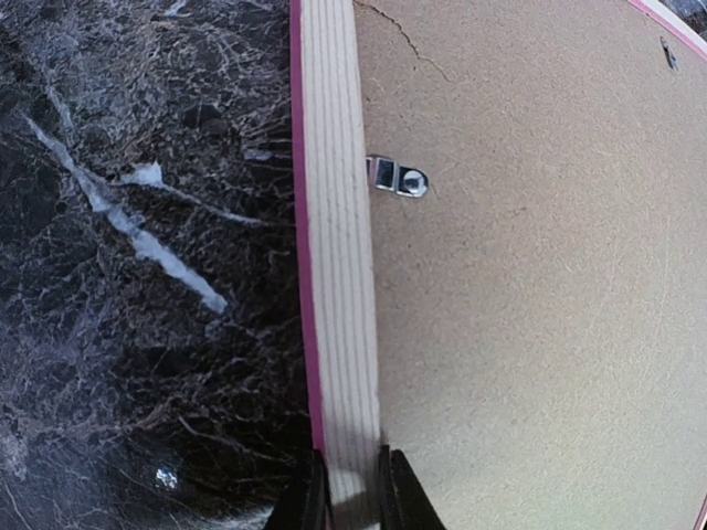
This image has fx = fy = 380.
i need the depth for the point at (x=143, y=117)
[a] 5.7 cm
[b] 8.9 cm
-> b
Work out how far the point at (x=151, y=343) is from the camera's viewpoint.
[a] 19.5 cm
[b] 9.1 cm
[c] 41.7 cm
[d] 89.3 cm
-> b
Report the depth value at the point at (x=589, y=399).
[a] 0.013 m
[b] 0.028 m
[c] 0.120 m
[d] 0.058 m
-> c
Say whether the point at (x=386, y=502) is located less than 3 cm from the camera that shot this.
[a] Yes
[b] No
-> b
